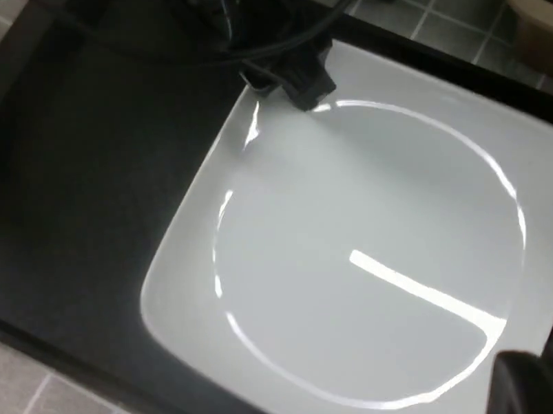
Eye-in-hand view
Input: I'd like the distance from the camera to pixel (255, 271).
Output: 40.4 centimeters
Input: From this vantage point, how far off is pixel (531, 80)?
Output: 44.2 centimeters
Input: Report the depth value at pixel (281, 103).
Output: 43.9 centimeters
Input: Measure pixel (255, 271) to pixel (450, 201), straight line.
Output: 13.7 centimeters
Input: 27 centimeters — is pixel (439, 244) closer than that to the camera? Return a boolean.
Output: false
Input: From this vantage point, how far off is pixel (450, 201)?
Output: 41.0 centimeters
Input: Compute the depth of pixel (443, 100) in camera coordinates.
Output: 42.9 centimeters
